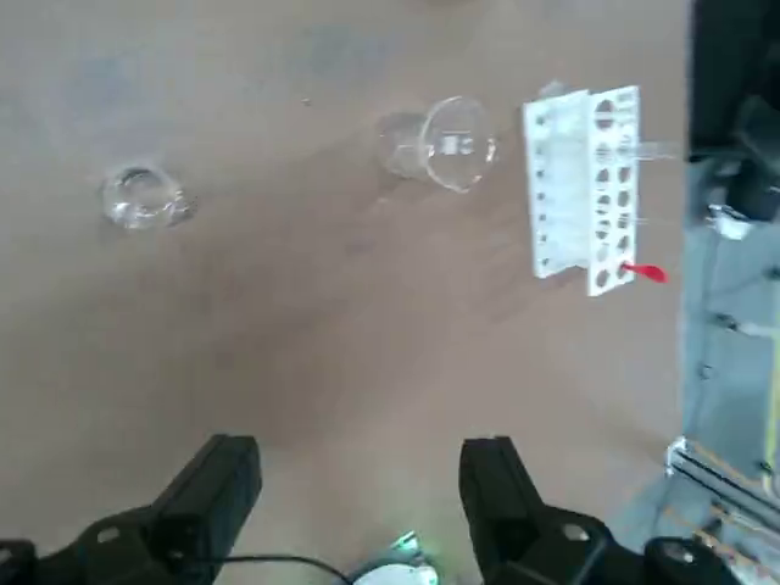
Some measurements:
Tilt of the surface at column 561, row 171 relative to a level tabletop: 80 degrees
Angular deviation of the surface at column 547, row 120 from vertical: 85 degrees
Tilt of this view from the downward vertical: 31 degrees
